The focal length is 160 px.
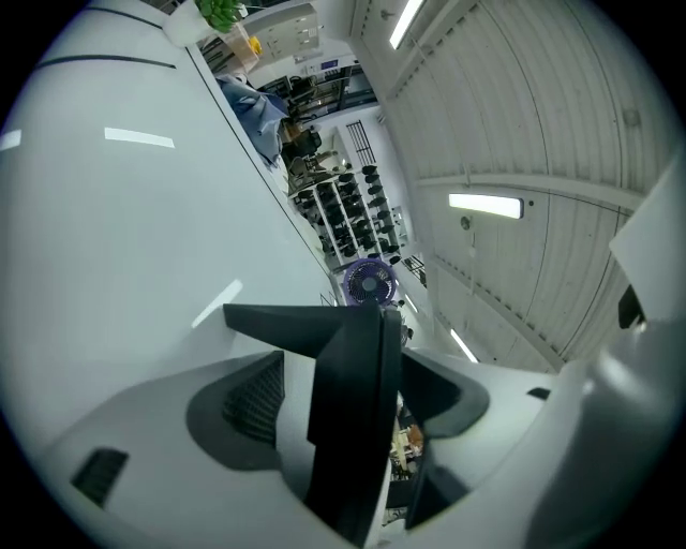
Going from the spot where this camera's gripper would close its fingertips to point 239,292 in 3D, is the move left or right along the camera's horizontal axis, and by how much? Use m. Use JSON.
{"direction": "left", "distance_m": 0.087}

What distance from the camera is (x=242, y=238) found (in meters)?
0.136

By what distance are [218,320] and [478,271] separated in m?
3.188

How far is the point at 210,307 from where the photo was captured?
3.18 inches

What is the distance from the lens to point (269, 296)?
15.0 cm

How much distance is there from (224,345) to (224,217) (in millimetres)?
103

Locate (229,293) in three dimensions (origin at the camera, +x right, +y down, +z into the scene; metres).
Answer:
(-0.080, 0.014, 0.101)

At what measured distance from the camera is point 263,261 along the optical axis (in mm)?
160

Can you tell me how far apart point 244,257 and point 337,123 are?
764.0 cm

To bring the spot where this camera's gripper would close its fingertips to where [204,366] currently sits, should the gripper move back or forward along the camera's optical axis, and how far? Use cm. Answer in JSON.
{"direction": "back", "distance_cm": 4.8}

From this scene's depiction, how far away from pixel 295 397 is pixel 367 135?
7.794 m

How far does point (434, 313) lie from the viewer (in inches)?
165.71

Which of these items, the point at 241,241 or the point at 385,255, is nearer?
the point at 241,241

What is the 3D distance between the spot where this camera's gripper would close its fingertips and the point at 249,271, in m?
0.108

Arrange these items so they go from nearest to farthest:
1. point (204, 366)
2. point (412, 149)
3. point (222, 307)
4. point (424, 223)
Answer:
point (204, 366) → point (222, 307) → point (412, 149) → point (424, 223)

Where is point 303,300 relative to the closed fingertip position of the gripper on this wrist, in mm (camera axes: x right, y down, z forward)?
(-65, -14, 120)

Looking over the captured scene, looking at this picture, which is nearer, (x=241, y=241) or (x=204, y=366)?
(x=204, y=366)

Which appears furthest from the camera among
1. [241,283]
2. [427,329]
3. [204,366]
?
[427,329]

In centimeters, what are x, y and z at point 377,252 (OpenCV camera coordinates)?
(66.0, -40.6, 302.1)

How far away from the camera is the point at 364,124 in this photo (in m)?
5.056

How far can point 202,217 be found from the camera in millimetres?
91

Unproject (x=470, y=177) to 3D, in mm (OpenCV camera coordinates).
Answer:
(1570, -1195, 1528)

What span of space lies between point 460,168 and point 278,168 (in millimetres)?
2409

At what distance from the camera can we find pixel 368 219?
107.59 inches

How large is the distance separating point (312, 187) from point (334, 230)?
2.692ft

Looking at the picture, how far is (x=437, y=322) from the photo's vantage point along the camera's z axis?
410.3cm
